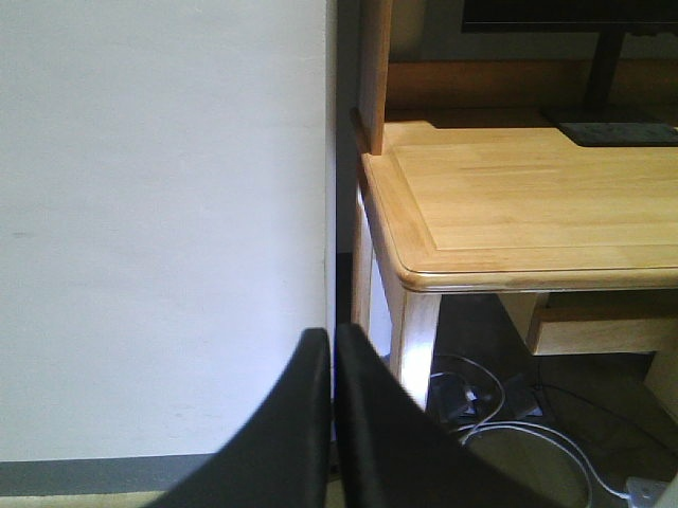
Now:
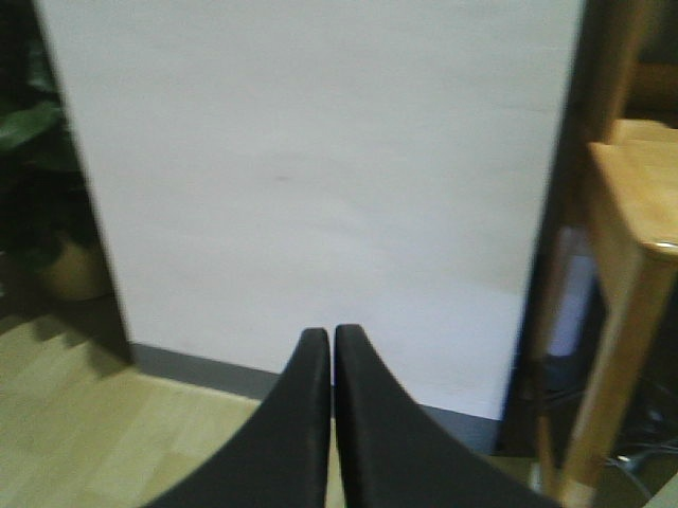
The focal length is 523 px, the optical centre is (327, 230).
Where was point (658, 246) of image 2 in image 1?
[414, 276]
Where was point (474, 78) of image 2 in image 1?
[229, 93]
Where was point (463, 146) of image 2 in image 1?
[234, 168]
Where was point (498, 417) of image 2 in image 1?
hidden
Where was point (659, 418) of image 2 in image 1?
[474, 397]
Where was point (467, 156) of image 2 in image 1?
[240, 178]
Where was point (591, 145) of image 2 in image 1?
[365, 157]
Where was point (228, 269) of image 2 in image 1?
out of view
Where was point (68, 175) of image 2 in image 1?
out of view
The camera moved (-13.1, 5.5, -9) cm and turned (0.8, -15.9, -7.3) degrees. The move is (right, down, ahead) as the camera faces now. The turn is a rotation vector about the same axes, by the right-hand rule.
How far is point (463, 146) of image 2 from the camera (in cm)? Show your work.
Match in image 1: (234, 168)
Lens distortion: small
Corrected for the turn = (234, 168) rotated by (-0.8, 15.9, 7.3) degrees = (388, 174)
Parallax in x = 388 - 463 = -75 px
Pixels from centre = 388 - 327 = 61 px
Depth = (focal length * move right - pixels from centre * move ahead) / parallax = (523 * (-13.1) - 61 * (-9)) / (-75) = (-6851.3 - (-549)) / (-75) = -6302.3 / (-75) = 84.0 cm
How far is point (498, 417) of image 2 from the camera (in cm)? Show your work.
Match in image 1: hidden, so can't triangulate
Depth by eye ~ 112.6 cm
